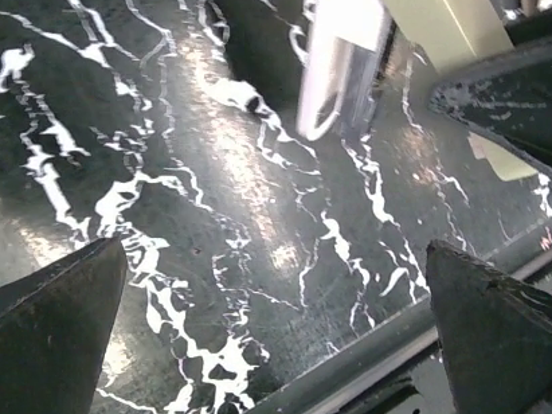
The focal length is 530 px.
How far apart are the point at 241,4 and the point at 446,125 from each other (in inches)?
5.88

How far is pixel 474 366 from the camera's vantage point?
0.378ft

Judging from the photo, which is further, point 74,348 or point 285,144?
point 285,144

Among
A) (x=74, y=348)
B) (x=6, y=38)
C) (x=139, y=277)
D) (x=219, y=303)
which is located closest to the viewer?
(x=74, y=348)

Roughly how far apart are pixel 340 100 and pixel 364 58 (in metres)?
0.020

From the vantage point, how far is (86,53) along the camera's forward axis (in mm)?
241

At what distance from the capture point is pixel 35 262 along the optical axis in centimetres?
25.4

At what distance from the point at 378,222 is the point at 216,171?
10.8cm

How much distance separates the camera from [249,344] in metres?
0.309

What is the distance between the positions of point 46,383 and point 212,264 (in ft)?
0.608

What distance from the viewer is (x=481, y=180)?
1.138 feet

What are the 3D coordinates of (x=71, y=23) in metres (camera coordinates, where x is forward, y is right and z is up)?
(0.236, -0.093, 0.084)

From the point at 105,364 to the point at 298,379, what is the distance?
0.118m

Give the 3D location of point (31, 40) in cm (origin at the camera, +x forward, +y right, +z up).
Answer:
(23.1, -11.0, 7.5)

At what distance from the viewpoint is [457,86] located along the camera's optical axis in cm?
17.3

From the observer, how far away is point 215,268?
0.950 ft

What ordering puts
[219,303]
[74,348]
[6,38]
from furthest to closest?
[219,303]
[6,38]
[74,348]

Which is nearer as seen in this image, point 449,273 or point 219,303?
point 449,273

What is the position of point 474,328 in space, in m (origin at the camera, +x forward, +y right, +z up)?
(0.115, 0.043, -0.026)

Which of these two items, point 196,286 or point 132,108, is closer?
point 132,108

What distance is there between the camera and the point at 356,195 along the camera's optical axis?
0.313 metres

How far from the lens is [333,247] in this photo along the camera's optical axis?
31.5 centimetres

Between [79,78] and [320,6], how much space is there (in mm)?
119
